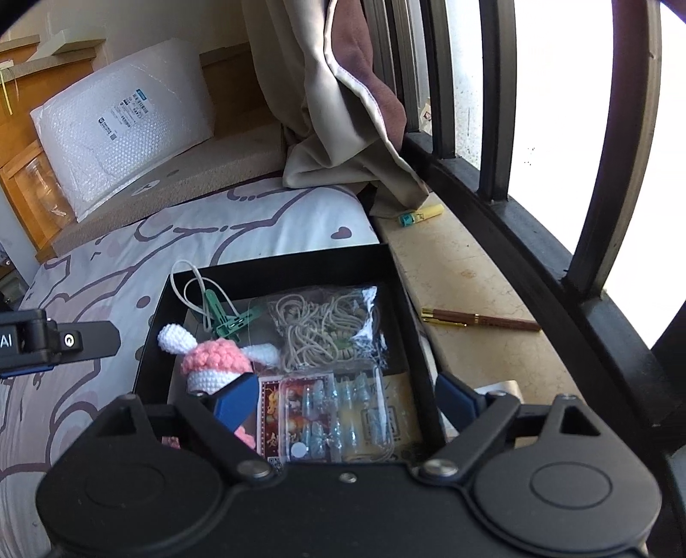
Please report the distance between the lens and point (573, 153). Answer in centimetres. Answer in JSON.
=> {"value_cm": 18.7}
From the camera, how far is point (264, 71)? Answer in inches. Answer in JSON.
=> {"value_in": 21.3}
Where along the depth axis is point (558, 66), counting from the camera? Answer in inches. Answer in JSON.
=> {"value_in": 6.2}
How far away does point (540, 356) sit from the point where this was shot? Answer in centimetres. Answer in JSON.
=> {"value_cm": 28.7}
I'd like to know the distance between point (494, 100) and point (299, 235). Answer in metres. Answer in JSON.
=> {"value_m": 0.268}
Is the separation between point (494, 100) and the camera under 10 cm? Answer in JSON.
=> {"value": false}
